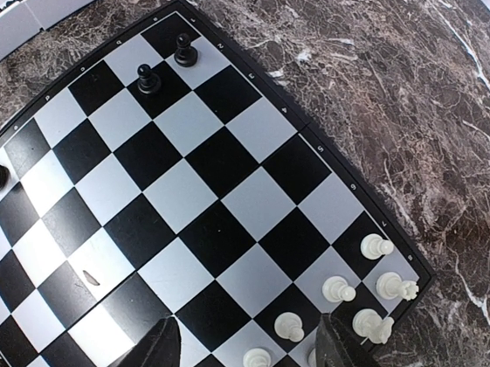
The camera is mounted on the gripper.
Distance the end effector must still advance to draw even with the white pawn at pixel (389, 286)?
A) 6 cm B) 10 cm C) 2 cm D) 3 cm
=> A) 6 cm
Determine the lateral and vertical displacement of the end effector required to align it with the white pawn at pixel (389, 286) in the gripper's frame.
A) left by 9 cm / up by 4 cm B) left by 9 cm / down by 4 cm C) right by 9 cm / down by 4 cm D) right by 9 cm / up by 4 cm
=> C) right by 9 cm / down by 4 cm
